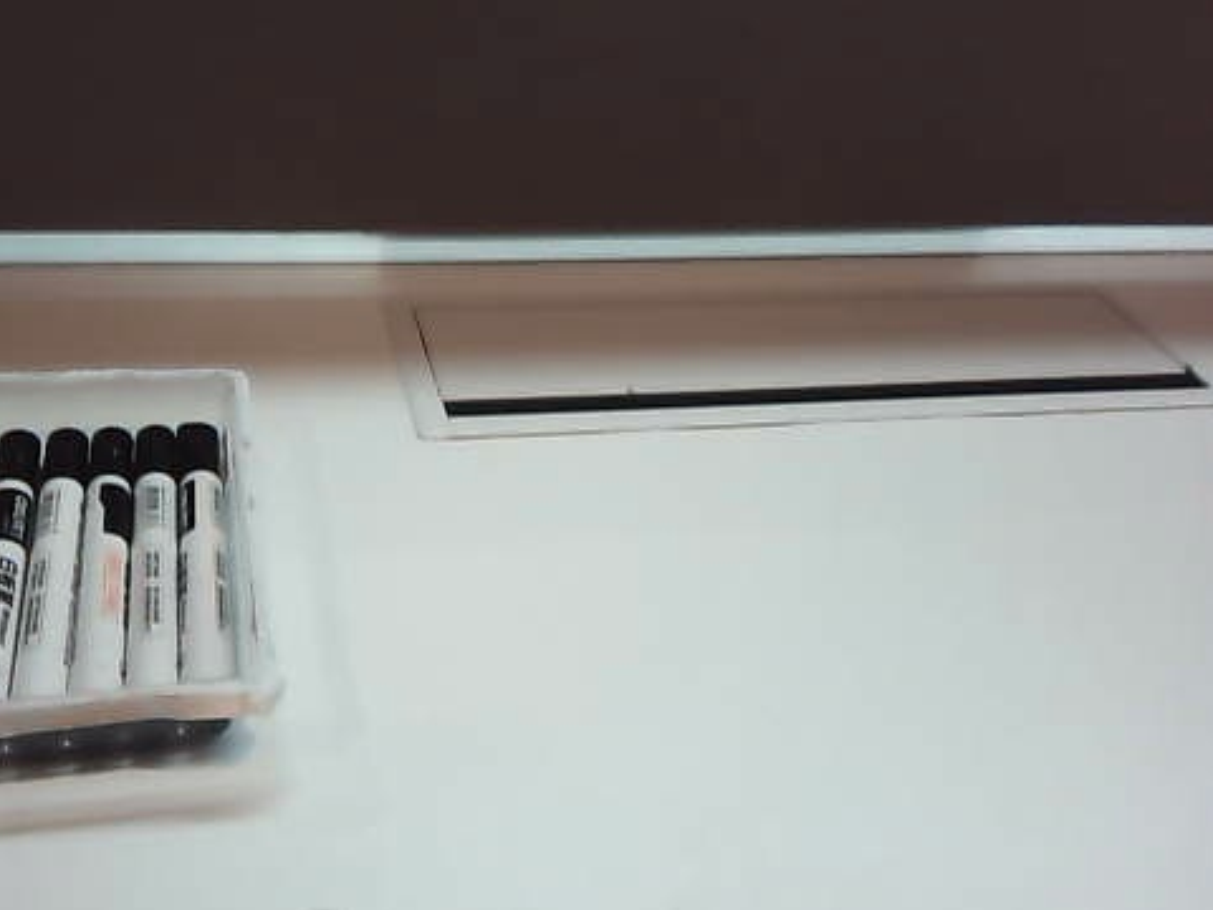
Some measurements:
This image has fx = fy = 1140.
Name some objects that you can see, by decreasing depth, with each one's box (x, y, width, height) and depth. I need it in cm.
white marker pen: [126, 425, 53, 263], 34.3 cm
white marker pen: [68, 427, 63, 266], 34.0 cm
white marker pen: [177, 422, 58, 260], 33.9 cm
white marker pen: [10, 427, 78, 271], 33.0 cm

